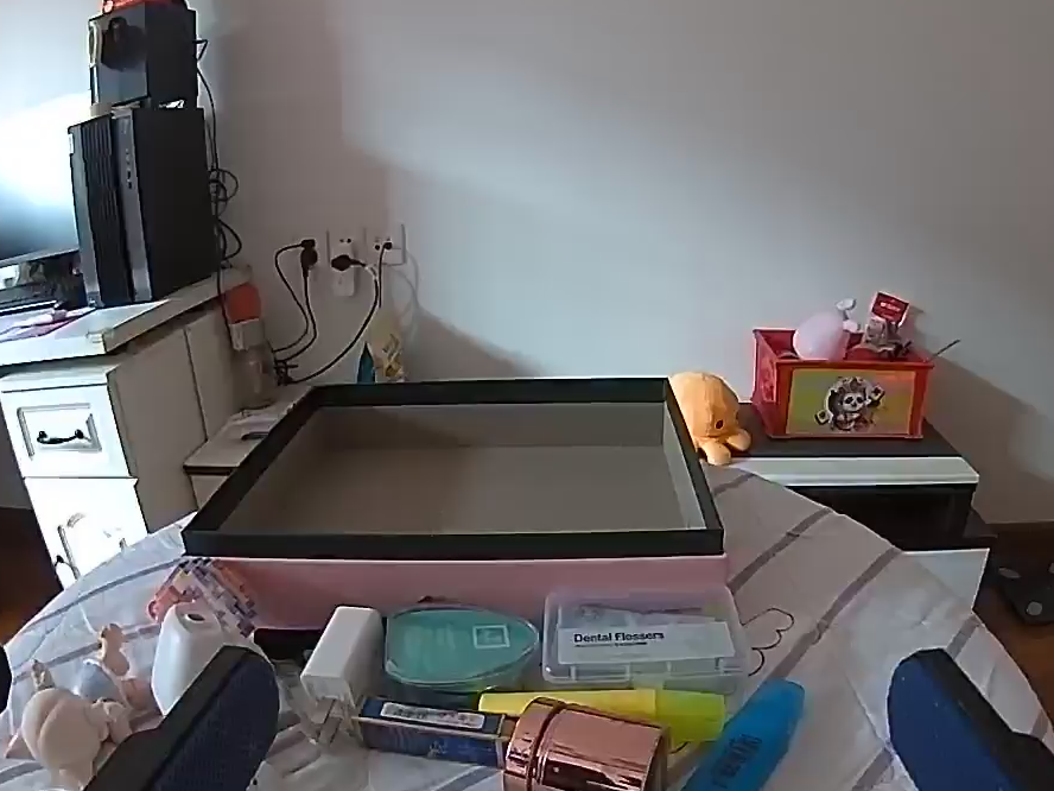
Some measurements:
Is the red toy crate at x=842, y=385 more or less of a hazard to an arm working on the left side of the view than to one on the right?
Less

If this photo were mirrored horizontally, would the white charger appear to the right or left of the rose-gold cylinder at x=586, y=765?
Right

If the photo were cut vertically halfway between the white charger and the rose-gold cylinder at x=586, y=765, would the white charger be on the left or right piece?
Left

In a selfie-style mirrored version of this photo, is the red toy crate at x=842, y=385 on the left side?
Yes

